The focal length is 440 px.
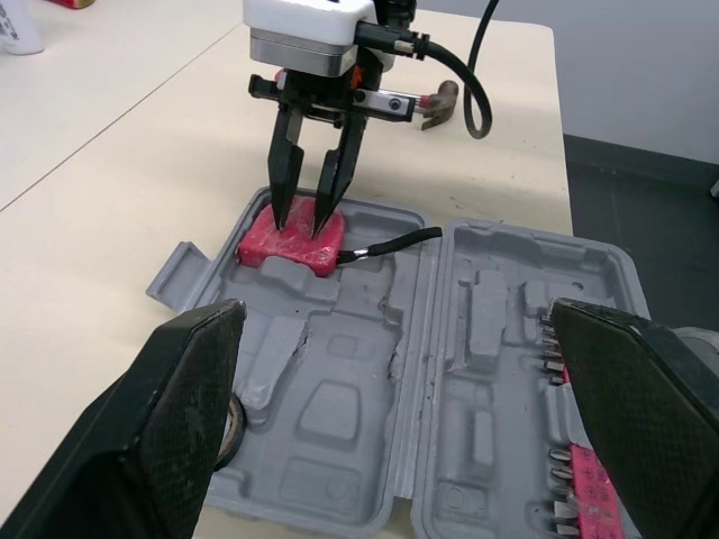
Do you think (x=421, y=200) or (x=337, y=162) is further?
(x=421, y=200)

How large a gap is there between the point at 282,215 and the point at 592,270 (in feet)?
0.650

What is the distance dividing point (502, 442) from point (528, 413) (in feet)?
0.072

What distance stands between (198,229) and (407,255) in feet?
0.482

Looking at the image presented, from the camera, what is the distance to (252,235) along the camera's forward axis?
27.1cm

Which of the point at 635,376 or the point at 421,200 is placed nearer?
the point at 635,376

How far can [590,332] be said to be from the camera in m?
0.085

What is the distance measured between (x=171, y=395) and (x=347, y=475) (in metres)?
0.154

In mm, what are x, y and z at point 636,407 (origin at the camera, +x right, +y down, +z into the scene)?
(44, 21, 70)

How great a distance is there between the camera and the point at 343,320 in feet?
0.830

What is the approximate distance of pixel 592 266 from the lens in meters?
0.282

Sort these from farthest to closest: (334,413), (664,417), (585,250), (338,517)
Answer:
(585,250), (334,413), (338,517), (664,417)

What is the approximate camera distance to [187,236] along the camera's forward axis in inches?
11.97

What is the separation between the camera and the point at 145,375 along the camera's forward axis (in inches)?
2.52

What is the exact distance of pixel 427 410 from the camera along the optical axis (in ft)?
0.661

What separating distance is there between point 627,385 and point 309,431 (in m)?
0.161

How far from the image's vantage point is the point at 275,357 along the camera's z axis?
228 mm

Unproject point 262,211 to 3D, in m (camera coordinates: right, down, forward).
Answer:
(-0.065, -0.039, 0.289)

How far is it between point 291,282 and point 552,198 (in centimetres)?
22.3

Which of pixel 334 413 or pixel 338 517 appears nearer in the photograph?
pixel 338 517

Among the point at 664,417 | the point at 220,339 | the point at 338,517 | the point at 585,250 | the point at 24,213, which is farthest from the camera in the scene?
the point at 24,213

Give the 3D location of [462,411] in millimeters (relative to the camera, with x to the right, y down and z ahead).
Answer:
(49, 68, 216)

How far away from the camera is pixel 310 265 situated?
0.263m
